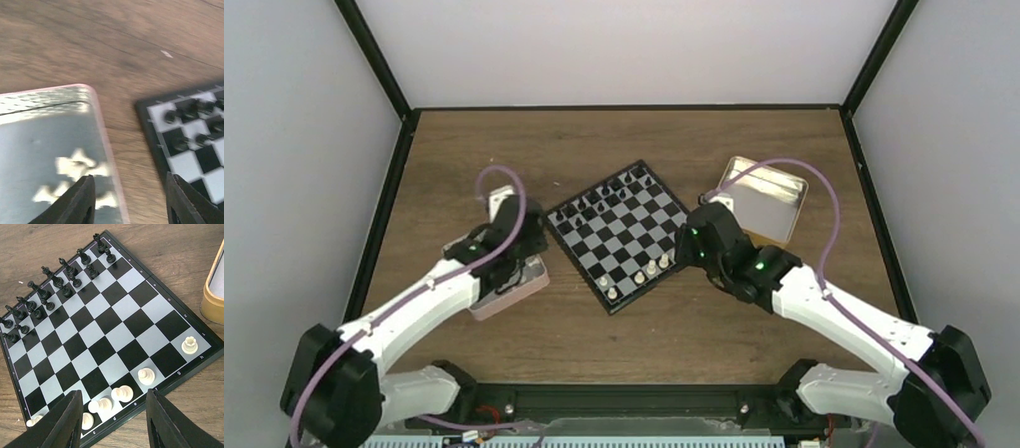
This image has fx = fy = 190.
Please estimate how far the pink tin at pixel (31, 125) lies ahead of the gripper tips along its pointing axis. Use metres.
Approx. 0.112 m.

left or right of the gripper, the pink tin at pixel (31, 125)?
Left.

